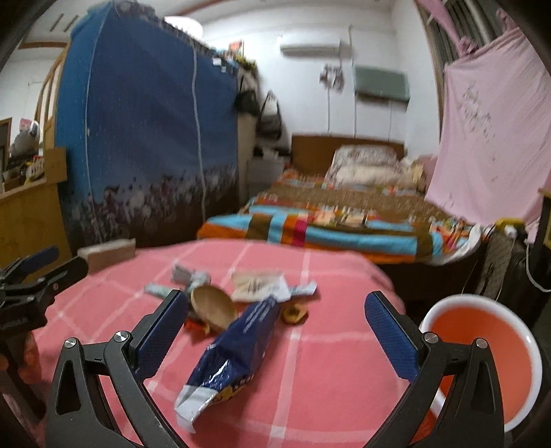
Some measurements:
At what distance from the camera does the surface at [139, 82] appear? ~0.69 metres.
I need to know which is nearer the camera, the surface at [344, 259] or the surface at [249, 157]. The surface at [344, 259].
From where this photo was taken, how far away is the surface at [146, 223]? ~0.91 metres.
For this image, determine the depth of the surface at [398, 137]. ~2.16 metres.
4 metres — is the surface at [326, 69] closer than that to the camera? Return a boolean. True
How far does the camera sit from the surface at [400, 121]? ~2.08 metres.
